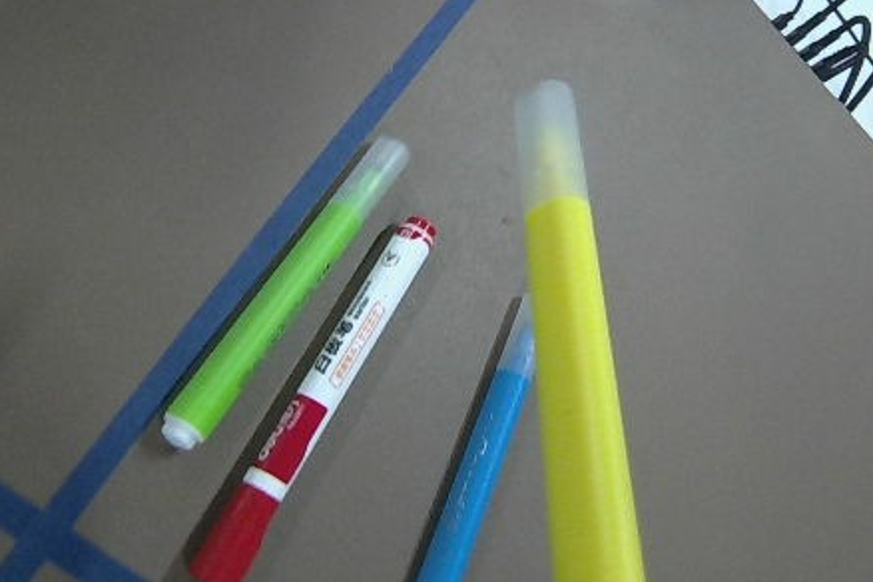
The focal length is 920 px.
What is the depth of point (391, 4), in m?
0.391
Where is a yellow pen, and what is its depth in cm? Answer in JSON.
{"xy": [594, 547], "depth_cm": 14.4}
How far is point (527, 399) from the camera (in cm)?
38.2
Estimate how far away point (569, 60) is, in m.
0.438
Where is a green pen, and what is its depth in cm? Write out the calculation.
Pixel: (218, 381)
Edge pixels: (172, 443), (398, 142)
Size in pixels = √((398 - 172)² + (443 - 142)²) = 376 px
Physical size ≈ 13.5 cm
Depth = focal length × physical size / size in pixels = 920 × 13.5 / 376 = 33.0 cm
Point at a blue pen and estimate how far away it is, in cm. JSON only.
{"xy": [445, 567], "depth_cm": 33.3}
